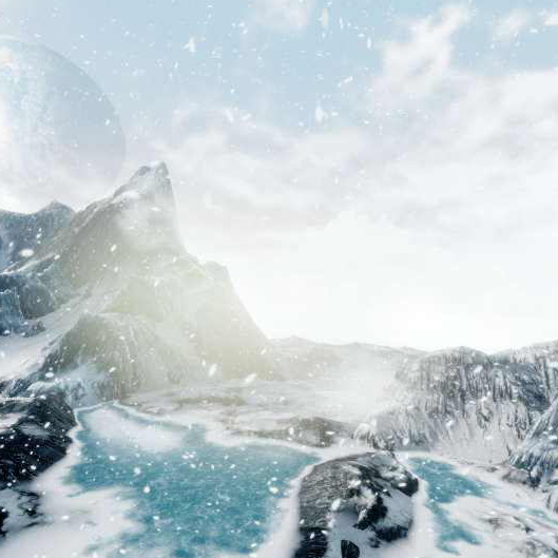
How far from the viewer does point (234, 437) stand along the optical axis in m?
16.8

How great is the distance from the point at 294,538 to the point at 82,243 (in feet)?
160

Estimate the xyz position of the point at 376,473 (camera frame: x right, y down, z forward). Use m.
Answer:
(3.69, 7.39, 12.31)

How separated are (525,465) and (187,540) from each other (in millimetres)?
13508

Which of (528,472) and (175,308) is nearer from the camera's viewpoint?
(528,472)

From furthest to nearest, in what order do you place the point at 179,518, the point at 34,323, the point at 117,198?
the point at 117,198, the point at 34,323, the point at 179,518

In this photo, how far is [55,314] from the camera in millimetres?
37380

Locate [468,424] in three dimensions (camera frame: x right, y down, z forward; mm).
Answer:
(10122, 7797, 17249)

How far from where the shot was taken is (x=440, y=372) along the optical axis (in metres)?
19.7

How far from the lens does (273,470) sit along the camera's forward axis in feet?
44.5

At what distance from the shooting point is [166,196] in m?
60.8

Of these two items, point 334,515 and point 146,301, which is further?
point 146,301

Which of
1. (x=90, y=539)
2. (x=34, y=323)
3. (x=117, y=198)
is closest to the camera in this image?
(x=90, y=539)

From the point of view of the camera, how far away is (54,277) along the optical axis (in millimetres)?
41692

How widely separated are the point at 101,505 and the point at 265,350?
96.0 ft

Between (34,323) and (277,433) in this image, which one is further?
(34,323)

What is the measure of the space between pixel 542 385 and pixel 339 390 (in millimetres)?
17933

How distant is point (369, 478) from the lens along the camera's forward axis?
36.7 feet

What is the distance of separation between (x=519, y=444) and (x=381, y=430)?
631 cm

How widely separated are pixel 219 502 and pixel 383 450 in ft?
27.9

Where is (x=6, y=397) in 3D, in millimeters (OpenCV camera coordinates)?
(-17021, 7490, 21391)

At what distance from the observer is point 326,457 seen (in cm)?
1490

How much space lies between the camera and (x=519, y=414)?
55.1 feet
